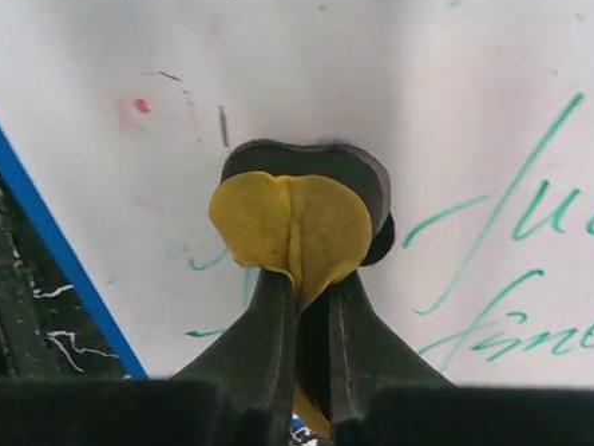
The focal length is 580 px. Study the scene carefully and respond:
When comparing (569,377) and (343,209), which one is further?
(569,377)

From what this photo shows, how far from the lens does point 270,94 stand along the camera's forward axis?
0.128 metres

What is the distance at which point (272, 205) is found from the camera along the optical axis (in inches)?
4.63

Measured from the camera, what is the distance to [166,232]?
162 millimetres

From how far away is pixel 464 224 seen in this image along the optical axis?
0.504ft

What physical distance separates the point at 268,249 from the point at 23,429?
8.7 cm

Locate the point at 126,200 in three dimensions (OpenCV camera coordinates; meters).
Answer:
(-0.044, -0.006, 0.154)

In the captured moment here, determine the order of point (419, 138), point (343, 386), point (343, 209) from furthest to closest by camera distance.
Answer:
1. point (419, 138)
2. point (343, 209)
3. point (343, 386)

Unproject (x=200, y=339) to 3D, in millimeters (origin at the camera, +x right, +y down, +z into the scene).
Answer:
(-31, 38, 193)

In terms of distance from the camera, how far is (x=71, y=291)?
22.8cm

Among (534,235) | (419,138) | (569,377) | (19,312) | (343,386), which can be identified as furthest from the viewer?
(19,312)

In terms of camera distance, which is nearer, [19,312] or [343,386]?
[343,386]

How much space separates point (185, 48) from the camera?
12.1 centimetres

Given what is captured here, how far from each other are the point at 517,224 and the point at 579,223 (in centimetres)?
1.8

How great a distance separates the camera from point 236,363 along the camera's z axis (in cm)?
8.5

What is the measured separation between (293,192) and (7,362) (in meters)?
0.185

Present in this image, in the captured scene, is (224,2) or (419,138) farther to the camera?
(419,138)

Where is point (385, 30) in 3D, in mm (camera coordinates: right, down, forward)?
(18, -40, 118)

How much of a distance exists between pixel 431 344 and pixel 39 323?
15.4 centimetres

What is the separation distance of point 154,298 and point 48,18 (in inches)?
3.53

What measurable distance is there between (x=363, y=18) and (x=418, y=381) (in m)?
0.073

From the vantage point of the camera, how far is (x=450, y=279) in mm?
166

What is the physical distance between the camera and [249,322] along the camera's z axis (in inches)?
4.09
